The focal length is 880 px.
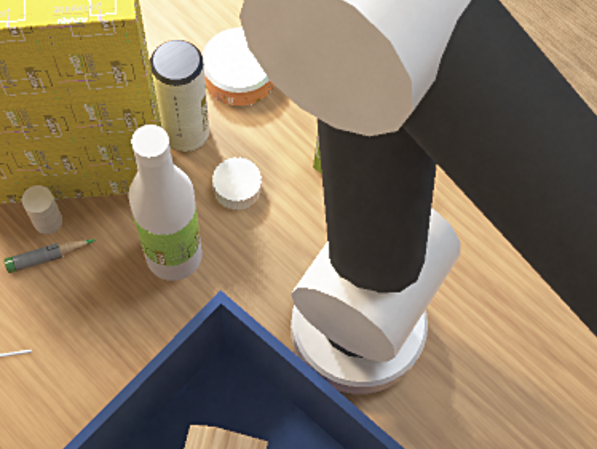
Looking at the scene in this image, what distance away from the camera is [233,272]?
36.44 inches

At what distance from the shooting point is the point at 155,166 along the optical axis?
732mm

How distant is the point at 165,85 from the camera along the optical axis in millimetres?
871

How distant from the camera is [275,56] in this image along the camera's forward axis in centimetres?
47.8

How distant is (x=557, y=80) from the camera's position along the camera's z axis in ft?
1.557

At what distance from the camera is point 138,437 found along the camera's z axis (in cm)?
84.1

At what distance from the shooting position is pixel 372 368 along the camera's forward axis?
0.851 metres
